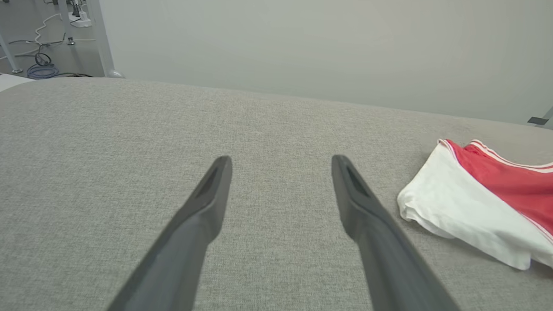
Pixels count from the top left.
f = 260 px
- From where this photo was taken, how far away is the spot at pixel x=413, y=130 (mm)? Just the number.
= 364
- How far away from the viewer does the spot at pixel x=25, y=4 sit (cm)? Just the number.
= 155.4
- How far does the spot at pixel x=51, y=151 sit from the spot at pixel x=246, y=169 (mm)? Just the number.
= 185
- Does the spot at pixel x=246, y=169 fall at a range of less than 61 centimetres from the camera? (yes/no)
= Yes.
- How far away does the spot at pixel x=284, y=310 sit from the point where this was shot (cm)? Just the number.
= 16.5
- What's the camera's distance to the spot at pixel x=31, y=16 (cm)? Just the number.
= 142.0
